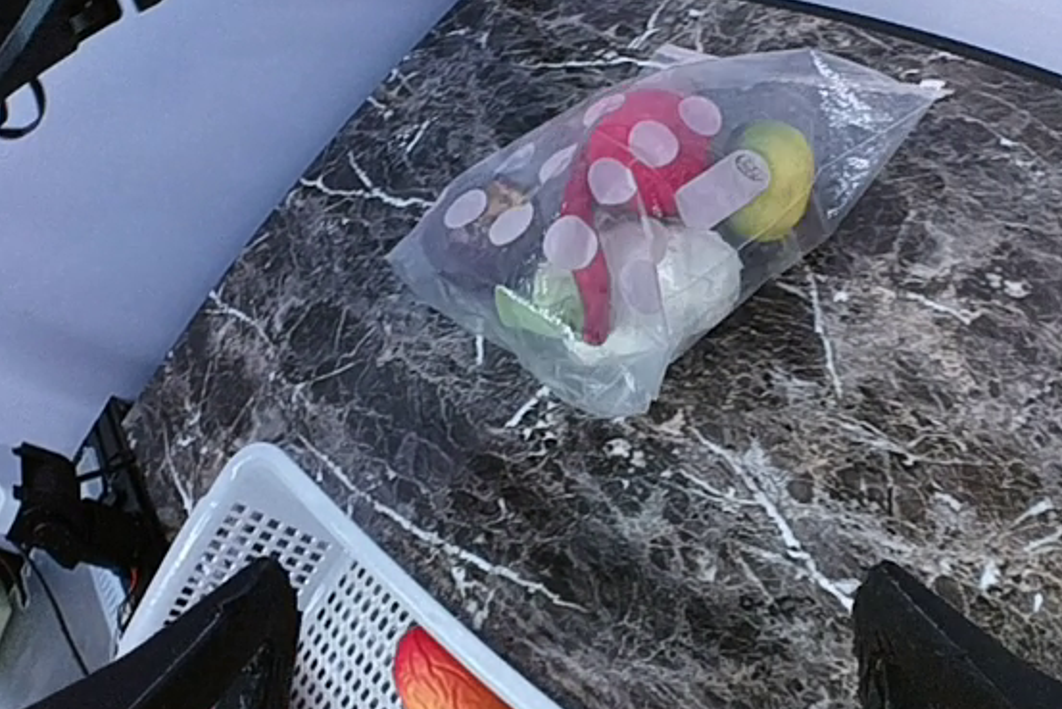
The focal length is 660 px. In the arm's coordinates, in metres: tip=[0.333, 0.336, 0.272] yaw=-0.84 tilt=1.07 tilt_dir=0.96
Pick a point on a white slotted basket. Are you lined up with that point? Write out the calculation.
White slotted basket: at (265, 508)
Where the gripper would land if lowered straight down: (770, 629)
Gap right in the image ≈ -0.291 m
Gap up in the image ≈ 0.070 m
Image right, in the arm's axes = (cos(yaw), sin(yaw)) = (cos(-0.84), sin(-0.84)) = (0.667, -0.745)
Image up, in the arm's axes = (-sin(yaw), cos(yaw)) = (0.745, 0.667)
Move = gap right * image right + gap up * image up = -0.291 * (0.667, -0.745) + 0.070 * (0.745, 0.667) = (-0.142, 0.263) m
Target = tip + move = (0.333, 0.336) + (-0.142, 0.263) = (0.191, 0.599) m
Distance to move = sqrt((-0.142)^2 + 0.263^2) = 0.299 m
Lined up (within 0.02 m)? 0.299 >= 0.02, so no
